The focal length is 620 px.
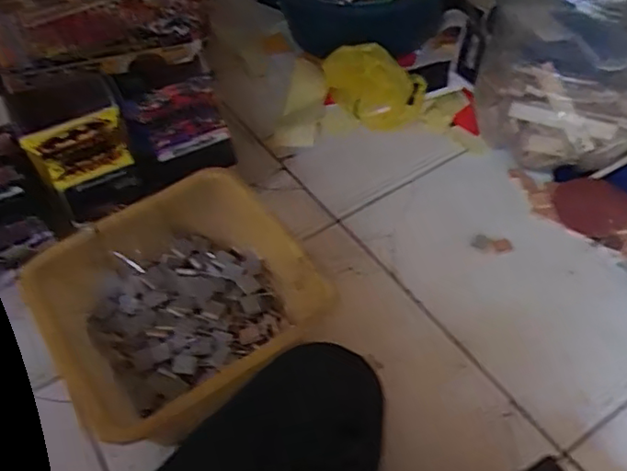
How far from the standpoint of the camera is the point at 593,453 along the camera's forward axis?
2.085ft

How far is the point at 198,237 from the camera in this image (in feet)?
2.534

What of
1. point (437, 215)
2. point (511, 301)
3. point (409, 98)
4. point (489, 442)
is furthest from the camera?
point (409, 98)

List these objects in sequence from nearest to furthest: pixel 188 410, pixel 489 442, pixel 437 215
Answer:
pixel 188 410 < pixel 489 442 < pixel 437 215

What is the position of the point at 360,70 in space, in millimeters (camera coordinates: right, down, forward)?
(72, -251, 938)

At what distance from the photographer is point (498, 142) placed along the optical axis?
2.992 feet

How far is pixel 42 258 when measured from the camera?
707 millimetres

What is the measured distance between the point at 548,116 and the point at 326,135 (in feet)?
1.067

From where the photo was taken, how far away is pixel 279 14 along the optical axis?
1.204 metres

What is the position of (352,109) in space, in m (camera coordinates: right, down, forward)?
(0.060, -0.193, 0.942)

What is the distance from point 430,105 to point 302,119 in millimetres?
199

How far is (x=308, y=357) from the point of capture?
579 millimetres

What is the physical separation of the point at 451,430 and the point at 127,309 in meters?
0.392

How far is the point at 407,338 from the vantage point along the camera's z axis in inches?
28.67

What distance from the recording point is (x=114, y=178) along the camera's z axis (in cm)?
77.7

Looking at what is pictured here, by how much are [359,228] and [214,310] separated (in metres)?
0.241

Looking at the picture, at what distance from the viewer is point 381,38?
1.038 meters

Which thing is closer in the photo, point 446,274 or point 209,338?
point 209,338

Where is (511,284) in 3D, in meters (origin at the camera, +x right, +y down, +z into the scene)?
(0.246, 0.061, 0.767)

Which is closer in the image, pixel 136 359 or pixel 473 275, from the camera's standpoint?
pixel 136 359

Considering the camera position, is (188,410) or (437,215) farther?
(437,215)

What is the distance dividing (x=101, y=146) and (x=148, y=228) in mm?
127

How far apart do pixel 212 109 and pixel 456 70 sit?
15.20 inches
